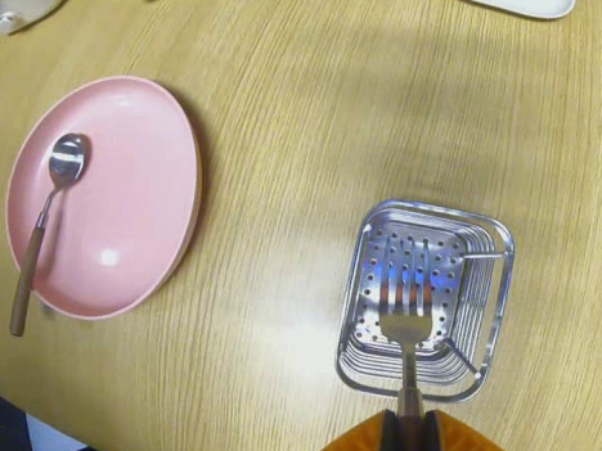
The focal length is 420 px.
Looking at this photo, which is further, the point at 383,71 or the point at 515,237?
the point at 383,71

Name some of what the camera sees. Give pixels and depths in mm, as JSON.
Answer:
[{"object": "worktop", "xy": [299, 100], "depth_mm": 317}]

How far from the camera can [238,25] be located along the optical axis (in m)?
0.34

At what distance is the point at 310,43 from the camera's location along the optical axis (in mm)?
324

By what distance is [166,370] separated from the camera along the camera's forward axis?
1.009 ft

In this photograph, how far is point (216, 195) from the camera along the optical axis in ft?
1.04

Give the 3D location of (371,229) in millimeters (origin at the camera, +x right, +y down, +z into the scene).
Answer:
(46, 3, 273)

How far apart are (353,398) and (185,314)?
14.3cm

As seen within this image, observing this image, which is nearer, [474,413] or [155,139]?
[474,413]

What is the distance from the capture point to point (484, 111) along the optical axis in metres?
0.29

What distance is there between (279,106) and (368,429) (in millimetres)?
273

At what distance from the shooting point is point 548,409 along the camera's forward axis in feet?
0.80

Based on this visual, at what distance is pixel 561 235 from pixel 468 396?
150mm

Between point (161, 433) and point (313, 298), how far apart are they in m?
0.19

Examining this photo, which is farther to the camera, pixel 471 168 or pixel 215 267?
pixel 215 267

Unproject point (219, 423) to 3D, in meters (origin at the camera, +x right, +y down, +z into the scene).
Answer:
(-0.074, 0.173, 0.294)

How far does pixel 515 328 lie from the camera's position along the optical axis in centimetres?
26.0

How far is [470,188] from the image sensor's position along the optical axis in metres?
0.28
